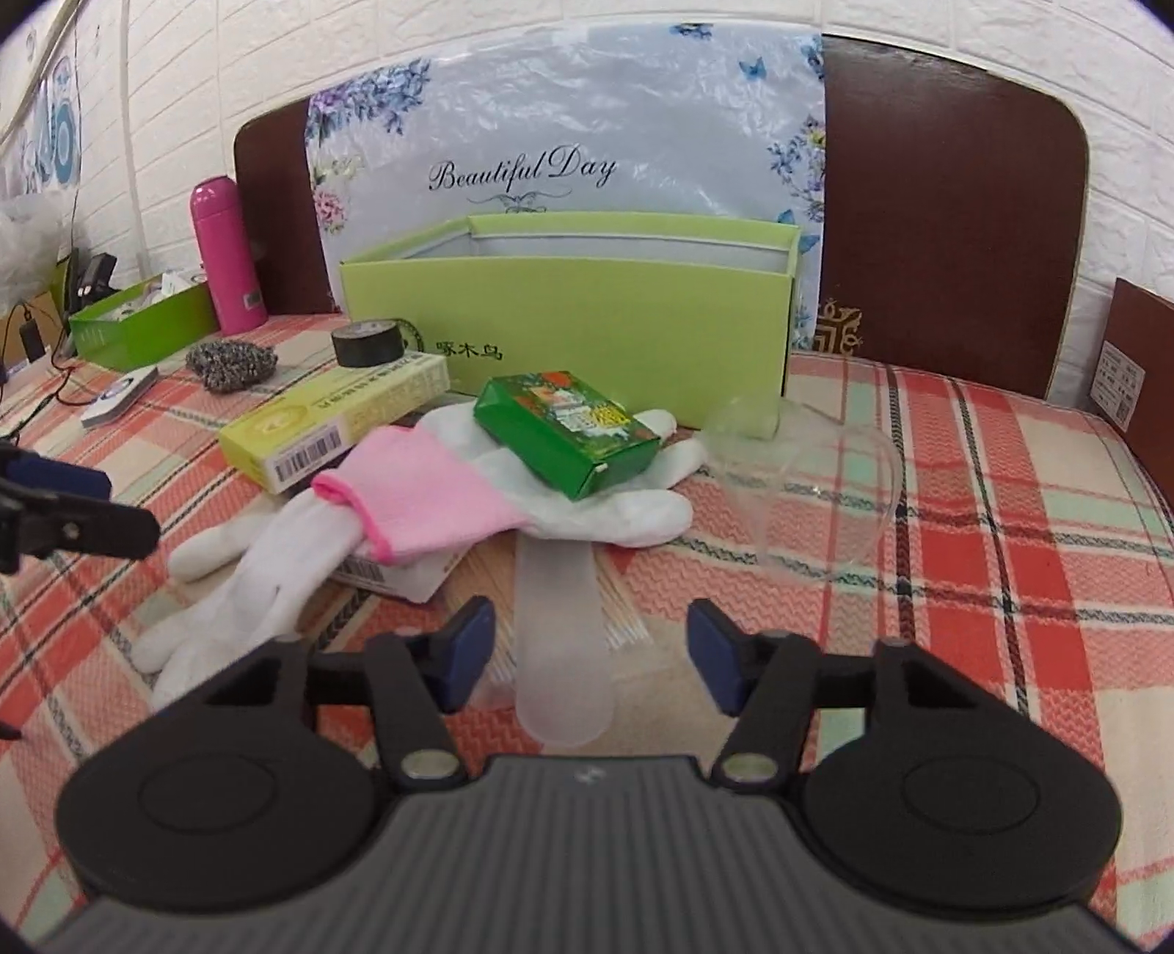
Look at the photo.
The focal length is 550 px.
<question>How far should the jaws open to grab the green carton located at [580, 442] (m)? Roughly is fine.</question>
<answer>0.07 metres</answer>
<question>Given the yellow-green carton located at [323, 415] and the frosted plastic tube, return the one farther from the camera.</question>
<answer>the yellow-green carton</answer>
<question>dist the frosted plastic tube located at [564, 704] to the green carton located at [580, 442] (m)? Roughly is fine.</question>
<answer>0.10 metres</answer>
